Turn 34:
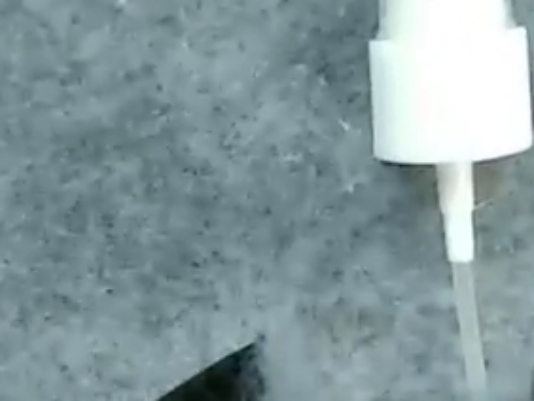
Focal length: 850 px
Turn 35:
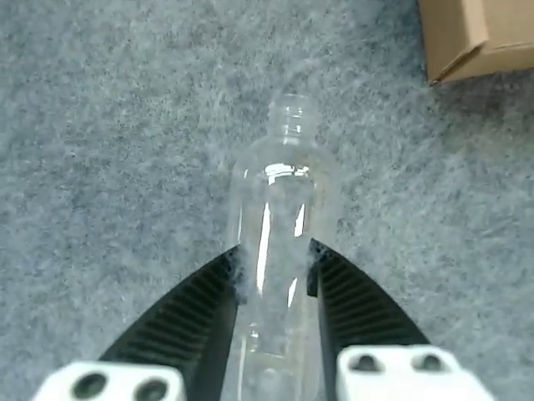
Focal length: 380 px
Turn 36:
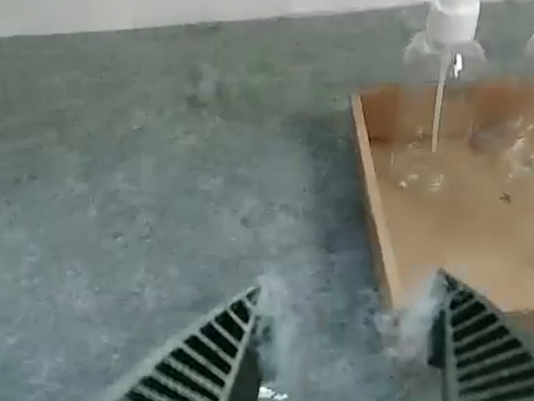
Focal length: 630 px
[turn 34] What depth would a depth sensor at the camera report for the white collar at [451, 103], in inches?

4.4

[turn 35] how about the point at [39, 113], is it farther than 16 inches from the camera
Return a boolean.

false

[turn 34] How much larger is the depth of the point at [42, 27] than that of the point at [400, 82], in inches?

0.9

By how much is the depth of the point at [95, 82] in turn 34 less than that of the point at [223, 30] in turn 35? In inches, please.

0.8

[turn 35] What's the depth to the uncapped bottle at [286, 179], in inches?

6.0

